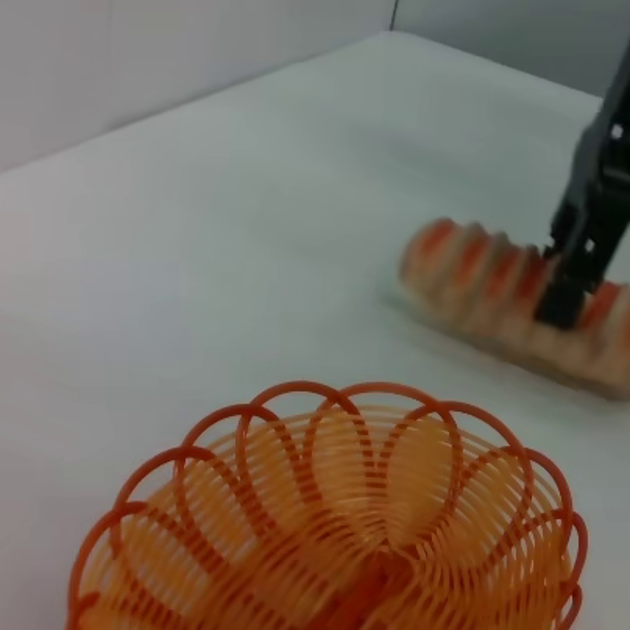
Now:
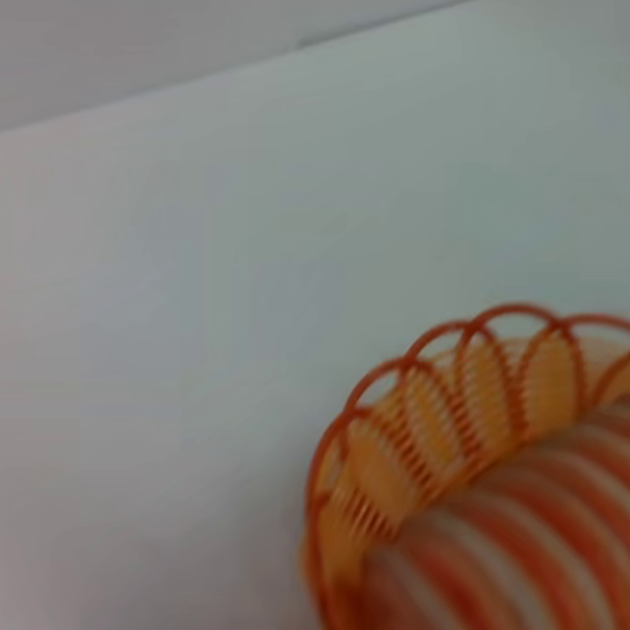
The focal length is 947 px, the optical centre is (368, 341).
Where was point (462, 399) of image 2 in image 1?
[249, 480]
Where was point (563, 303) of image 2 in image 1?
[367, 364]
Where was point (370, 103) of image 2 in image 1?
[176, 184]
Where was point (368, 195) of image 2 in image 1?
[174, 278]
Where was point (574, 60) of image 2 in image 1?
[379, 122]
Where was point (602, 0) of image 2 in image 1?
[406, 61]
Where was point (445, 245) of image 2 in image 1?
[251, 320]
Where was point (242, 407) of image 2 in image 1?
[39, 512]
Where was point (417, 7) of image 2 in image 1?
[222, 83]
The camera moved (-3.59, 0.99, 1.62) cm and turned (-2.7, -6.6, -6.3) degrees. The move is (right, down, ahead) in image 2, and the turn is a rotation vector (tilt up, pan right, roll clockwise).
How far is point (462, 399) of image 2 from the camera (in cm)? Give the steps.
Same point in image 1: (249, 480)
Lens distortion: small
Corrected for the turn = (249, 480) rotated by (2.7, 6.6, 6.3) degrees = (347, 426)
Shift in x = 347 - 462 = -115 px
Pixels from centre = 347 - 368 = -21 px
Depth = (focal length × move right - pixels from centre × move ahead) / shift = (947 × (-3.59) - (-21) × 1.62) / (-115) = (-3399.73 - (-34.02)) / (-115) = -3365.71 / (-115) = 29.3 cm
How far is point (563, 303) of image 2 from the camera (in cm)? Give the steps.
Same point in image 1: (367, 364)
Lens distortion: small
Corrected for the turn = (367, 364) rotated by (2.7, 6.6, 6.3) degrees = (476, 325)
Shift in x = 476 - 563 = -87 px
Pixels from centre = 476 - 368 = 108 px
Depth = (focal length × move right - pixels from centre × move ahead) / shift = (947 × (-3.59) - 108 × 1.62) / (-87) = (-3399.73 - 174.96) / (-87) = -3574.69 / (-87) = 41.1 cm
